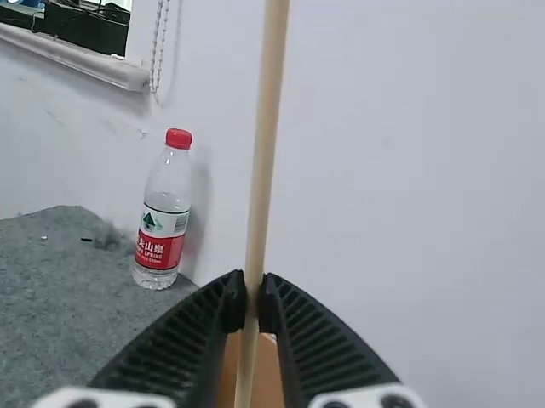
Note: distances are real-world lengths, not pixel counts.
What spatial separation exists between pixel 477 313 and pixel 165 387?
42.7 centimetres

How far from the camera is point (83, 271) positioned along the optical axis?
560 mm

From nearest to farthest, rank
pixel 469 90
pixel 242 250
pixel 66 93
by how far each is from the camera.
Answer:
pixel 469 90 < pixel 242 250 < pixel 66 93

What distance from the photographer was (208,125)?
56.2 cm

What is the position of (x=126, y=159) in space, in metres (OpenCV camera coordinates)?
(-0.242, -0.070, 0.662)

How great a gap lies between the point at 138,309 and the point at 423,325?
0.358m

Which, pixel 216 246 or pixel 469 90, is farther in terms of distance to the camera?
pixel 216 246

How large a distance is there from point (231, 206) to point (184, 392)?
48.9 centimetres

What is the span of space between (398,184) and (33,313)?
45.7 cm

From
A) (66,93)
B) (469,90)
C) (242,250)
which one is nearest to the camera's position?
(469,90)

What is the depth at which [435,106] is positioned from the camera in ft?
1.338

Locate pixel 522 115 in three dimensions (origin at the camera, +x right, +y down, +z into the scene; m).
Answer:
(0.243, -0.082, 0.370)

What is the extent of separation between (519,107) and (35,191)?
2.828 ft

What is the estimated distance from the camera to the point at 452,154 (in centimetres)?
40.7

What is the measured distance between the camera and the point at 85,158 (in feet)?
2.354

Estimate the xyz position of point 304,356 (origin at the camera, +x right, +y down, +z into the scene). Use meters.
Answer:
(0.008, 0.036, 0.089)

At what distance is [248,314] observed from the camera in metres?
0.127

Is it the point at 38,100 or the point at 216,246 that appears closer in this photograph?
the point at 216,246

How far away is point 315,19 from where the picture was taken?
1.503 ft

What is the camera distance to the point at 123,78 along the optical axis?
590mm

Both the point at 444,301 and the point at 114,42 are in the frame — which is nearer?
the point at 444,301

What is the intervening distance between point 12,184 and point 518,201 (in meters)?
0.948

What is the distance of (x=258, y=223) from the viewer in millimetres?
120
